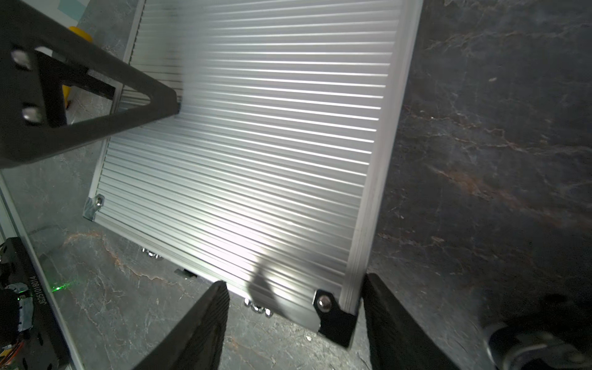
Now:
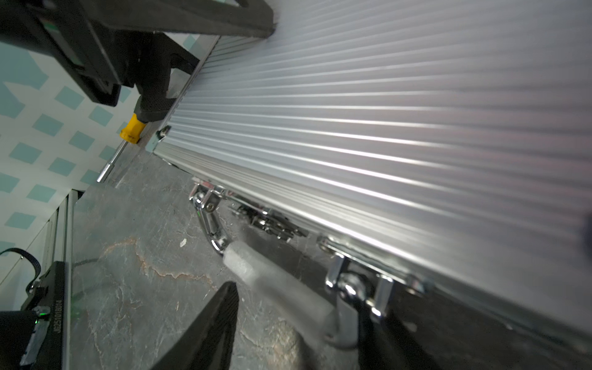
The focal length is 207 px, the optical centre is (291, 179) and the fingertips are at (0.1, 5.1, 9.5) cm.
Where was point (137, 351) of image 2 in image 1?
[130, 327]
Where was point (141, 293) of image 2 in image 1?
[121, 285]
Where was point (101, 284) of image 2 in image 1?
[76, 269]
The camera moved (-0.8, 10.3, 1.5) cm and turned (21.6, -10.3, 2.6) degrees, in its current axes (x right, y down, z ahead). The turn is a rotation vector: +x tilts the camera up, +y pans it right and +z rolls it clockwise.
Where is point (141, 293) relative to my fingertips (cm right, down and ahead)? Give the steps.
Match in image 1: (121, 285)
Lens distortion: small
Corrected for the turn = (121, 285) rotated by (-21.6, 10.3, -2.6) degrees = (142, 396)
Parallax in y = 396 − 293 = 103 px
Pixels from centre = 396 − 179 = 217 px
Depth = (focal length × move down − pixels from centre × move ahead) ÷ parallax = (207 × 10.3 − 217 × 1.5) ÷ 103 = (2132.1 − 325.5) ÷ 103 = 1806.6 ÷ 103 = 17.5 cm
Right of the camera ≈ -12.7 cm
Down from the camera ≈ 9.0 cm
Offset = (right, down, depth) − fingertips = (-12.7, 9.0, 17.5) − (0.1, 5.1, 9.5) = (-12.8, 3.9, 8.0) cm
If I closed now, would that point be between the fingertips? no
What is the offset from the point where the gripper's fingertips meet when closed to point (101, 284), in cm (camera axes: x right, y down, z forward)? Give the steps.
Match in image 1: (76, 269)
Lens distortion: small
Corrected for the turn = (76, 269) rotated by (-21.6, 10.3, -2.6) degrees = (105, 368)
Parallax in y = 368 − 284 = 84 px
Pixels from centre = 368 − 179 = 189 px
Depth = (focal length × move down − pixels from centre × move ahead) ÷ parallax = (207 × 10.3 − 189 × 1.5) ÷ 84 = (2132.1 − 283.5) ÷ 84 = 1848.6 ÷ 84 = 22.0 cm
Right of the camera ≈ -20.2 cm
Down from the camera ≈ 10.4 cm
Offset = (right, down, depth) − fingertips = (-20.2, 10.4, 22.0) − (0.1, 5.1, 9.5) = (-20.3, 5.3, 12.5) cm
If I closed now, would that point be between the fingertips? no
